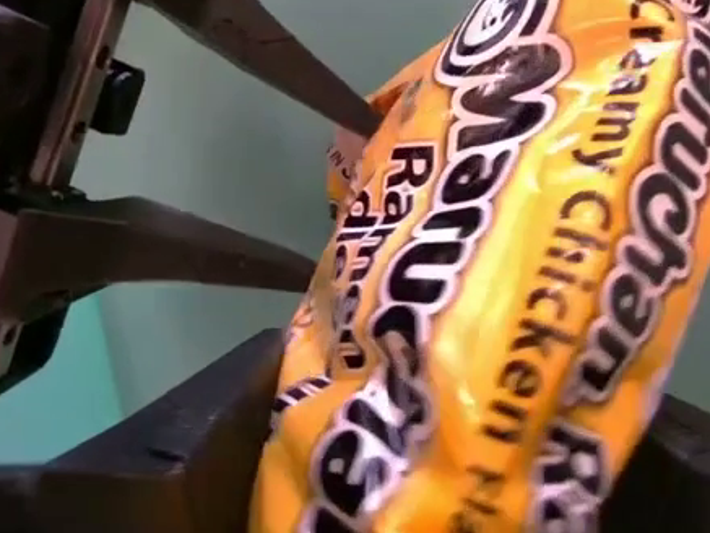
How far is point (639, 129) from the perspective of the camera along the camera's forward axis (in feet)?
0.218

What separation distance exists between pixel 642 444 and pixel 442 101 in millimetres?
57

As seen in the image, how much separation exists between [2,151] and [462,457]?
0.392 ft

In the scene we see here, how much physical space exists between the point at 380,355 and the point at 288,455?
0.020 metres

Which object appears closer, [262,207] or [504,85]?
[504,85]

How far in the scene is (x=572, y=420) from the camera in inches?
2.40

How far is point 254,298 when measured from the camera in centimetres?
19.4

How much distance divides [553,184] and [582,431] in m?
0.030

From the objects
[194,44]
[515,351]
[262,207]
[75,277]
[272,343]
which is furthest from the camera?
[194,44]

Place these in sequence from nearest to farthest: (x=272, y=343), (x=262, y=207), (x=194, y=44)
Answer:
(x=272, y=343)
(x=262, y=207)
(x=194, y=44)

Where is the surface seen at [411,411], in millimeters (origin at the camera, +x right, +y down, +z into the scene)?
(7, 18, 64)

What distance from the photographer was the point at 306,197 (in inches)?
7.19

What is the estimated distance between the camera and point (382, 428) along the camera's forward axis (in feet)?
0.215

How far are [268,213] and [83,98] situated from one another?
76mm

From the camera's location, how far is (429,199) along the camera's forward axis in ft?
0.252

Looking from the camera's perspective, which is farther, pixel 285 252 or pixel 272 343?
pixel 285 252

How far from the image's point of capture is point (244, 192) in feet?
0.666

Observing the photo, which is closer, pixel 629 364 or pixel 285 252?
pixel 629 364

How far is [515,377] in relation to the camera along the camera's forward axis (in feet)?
0.197

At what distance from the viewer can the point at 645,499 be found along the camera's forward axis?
64 mm

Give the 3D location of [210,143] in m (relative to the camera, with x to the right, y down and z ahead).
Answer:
(-0.060, -0.051, 0.220)

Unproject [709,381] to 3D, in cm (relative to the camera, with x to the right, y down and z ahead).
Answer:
(7.3, 2.4, 10.7)

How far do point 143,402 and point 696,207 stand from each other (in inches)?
8.92
